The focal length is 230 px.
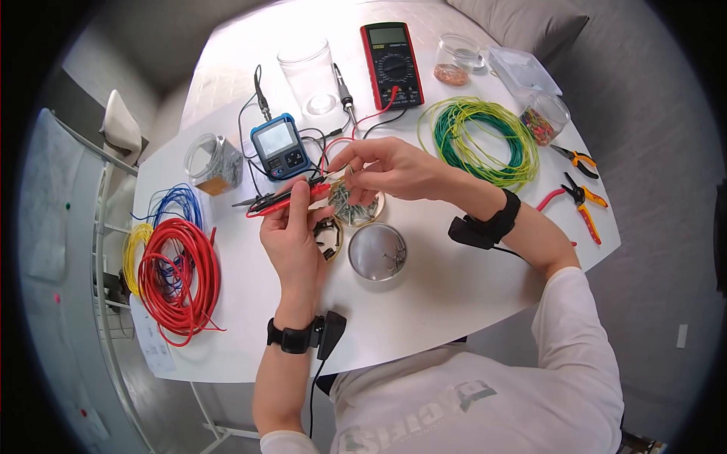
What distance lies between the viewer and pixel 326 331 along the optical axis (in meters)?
0.272

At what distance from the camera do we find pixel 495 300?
12.67 inches

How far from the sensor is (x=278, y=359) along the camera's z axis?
0.796ft

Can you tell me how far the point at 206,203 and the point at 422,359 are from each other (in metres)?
0.502

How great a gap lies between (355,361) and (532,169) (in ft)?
1.484

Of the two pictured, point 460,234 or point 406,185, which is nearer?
point 406,185

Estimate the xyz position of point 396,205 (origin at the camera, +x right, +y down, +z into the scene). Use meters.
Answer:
(0.030, -0.050, 0.353)

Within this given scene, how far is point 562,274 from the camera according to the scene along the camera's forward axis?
230 mm

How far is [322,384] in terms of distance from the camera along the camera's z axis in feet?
1.514

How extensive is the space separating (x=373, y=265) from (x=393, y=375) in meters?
0.208

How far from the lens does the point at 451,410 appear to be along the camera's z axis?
8.55 inches

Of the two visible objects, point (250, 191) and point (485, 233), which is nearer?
point (485, 233)

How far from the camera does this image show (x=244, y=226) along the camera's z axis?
1.159 feet

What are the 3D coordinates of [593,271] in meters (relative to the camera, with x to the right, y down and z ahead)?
(0.458, 0.069, 0.328)

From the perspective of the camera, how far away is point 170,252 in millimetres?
337

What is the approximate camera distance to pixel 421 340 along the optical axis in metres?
0.318

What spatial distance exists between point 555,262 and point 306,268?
330 mm

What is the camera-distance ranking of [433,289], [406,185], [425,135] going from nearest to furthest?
1. [406,185]
2. [433,289]
3. [425,135]

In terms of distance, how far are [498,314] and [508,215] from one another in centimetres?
16.6

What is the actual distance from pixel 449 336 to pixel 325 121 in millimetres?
424

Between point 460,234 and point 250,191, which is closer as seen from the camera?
point 460,234

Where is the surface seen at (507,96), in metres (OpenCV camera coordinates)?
(0.299, -0.325, 0.399)

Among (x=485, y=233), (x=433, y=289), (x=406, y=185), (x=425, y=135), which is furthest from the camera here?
(x=425, y=135)
